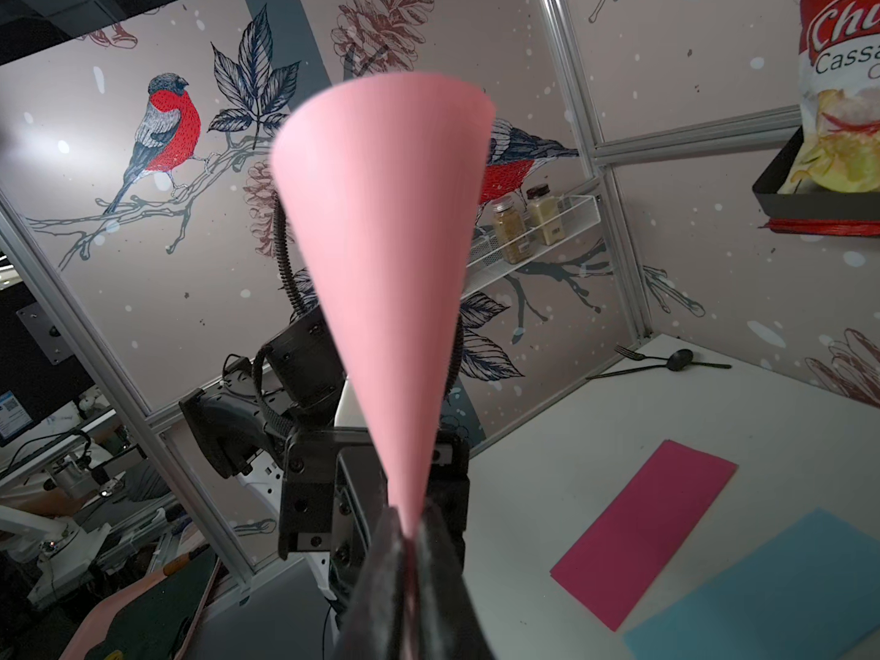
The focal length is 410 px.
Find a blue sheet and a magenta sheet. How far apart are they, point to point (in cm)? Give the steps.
Blue sheet: at (787, 594), depth ≈ 46.4 cm
Magenta sheet: at (649, 523), depth ≈ 59.5 cm
Offset across the image ≈ 7.8 cm
Depth offset = 59.5 − 46.4 = 13.1 cm
Total distance = √(offset across the image² + depth offset²) = √(7.8² + 13.1²) = 15.2 cm
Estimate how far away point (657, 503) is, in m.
0.616
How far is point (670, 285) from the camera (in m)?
0.903
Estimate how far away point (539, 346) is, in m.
0.969
